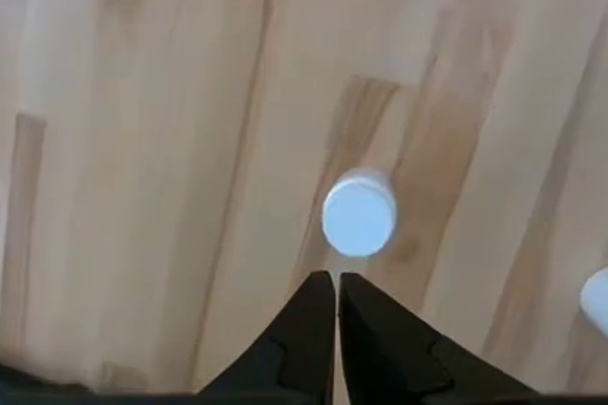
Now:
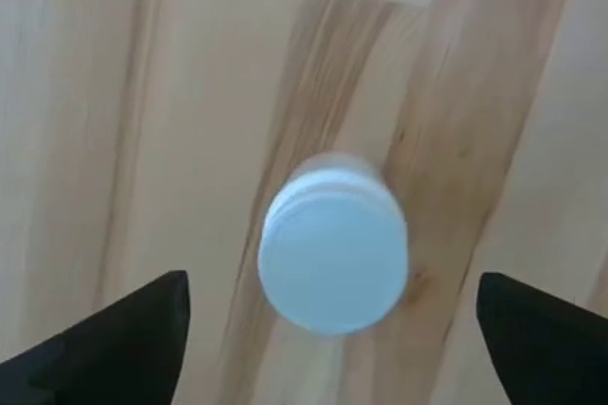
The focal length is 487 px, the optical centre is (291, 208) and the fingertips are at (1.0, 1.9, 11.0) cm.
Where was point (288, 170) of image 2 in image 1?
[335, 177]
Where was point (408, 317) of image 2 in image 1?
[402, 270]
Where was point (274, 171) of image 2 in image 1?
[327, 178]
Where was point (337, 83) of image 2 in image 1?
[365, 128]
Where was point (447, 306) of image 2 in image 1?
[428, 264]
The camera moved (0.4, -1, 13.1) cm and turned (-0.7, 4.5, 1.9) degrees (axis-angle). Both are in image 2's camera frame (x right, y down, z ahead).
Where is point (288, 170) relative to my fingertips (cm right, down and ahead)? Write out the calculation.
Same point in image 1: (335, 177)
Lens distortion: small
With the camera's turn undone = (335, 177) rotated by (0.7, -4.5, -1.9) degrees = (296, 170)
Disparity in x = 296 - 288 = 8 px, too small to triangulate
Depth by eye ≈ 18.3 cm
Right of the camera = (x - centre x) × depth / focal length = (288 - 291) × 18.3 / 487 = -0.1 cm
Down from the camera = (y - centre y) × depth / focal length = (170 - 208) × 18.3 / 487 = -1.4 cm
Offset = (right, down, depth) - fingertips = (-0.1, -1.4, 18.3) - (1.0, 1.9, 11.0) = (-1.1, -3.3, 7.3) cm
Between the fingers? no
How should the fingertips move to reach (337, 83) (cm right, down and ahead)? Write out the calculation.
Same point in image 1: (365, 128)
Lens distortion: small
With the camera's turn undone = (365, 128) rotated by (0.7, -4.5, -1.9) degrees = (324, 121)
Disparity in y = 121 - 83 = 38 px
Pixels from centre = 121 - 208 = -87 px
Depth = (focal length × move down - pixels from centre × move ahead) / disparity = (487 × (-1) - (-87) × 13.1) / 38 = (-487 - (-1139.7)) / 38 = 652.7 / 38 = 17.2 cm
Right of the camera = (x - centre x) × depth / focal length = (337 - 291) × 17.2 / 487 = 1.6 cm
Down from the camera = (y - centre y) × depth / focal length = (83 - 208) × 17.2 / 487 = -4.4 cm
Offset = (right, down, depth) - fingertips = (1.6, -4.4, 17.2) - (1.0, 1.9, 11.0) = (0.6, -6.3, 6.2) cm
Between the fingers? no
